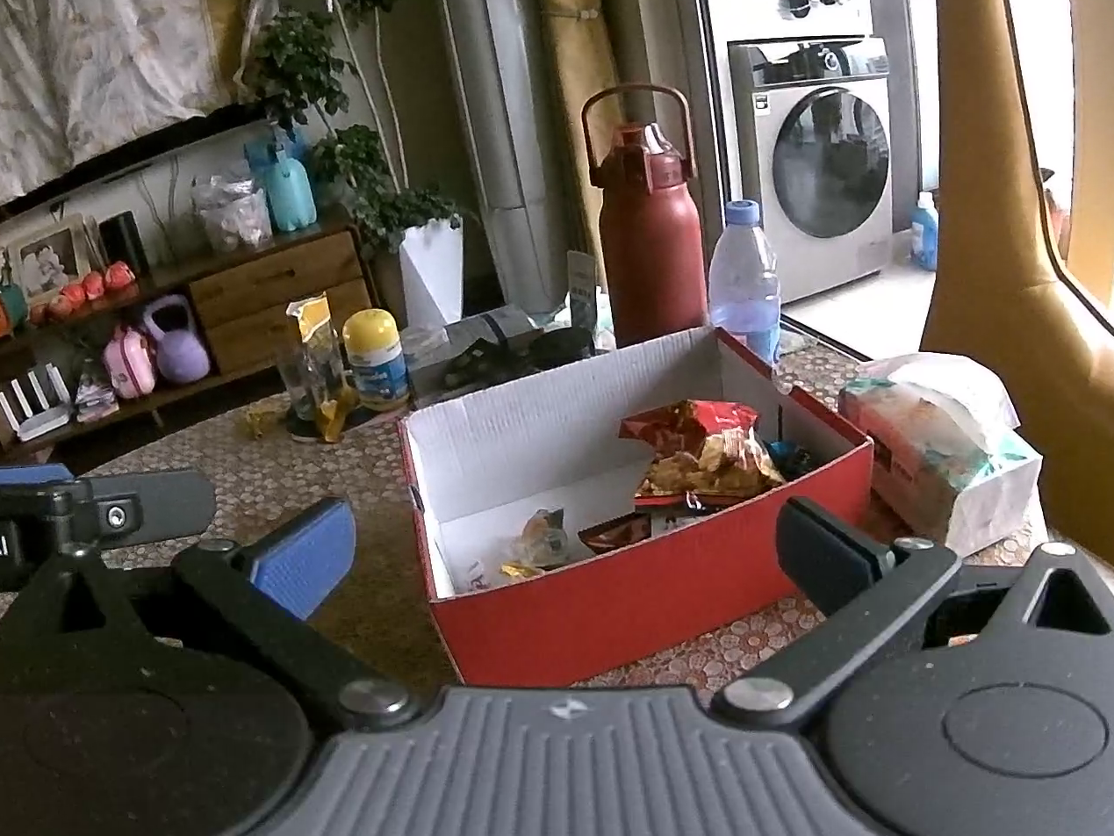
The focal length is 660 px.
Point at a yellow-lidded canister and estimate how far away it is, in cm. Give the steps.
Location: (370, 333)
Edges: (365, 309), (387, 409)
Size in the image = sqrt((387 - 365)^2 + (409 - 309)^2) = 102 px
Actual size: about 11.4 cm
Depth = focal length * actual size / size in the image = 660 * 11.4 / 102 = 73.8 cm
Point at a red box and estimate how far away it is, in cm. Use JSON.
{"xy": [497, 456], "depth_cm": 52.2}
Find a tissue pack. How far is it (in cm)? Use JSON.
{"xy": [956, 472], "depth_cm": 36.3}
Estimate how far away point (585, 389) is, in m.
0.53
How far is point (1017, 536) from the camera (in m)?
0.38
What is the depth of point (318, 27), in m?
1.58
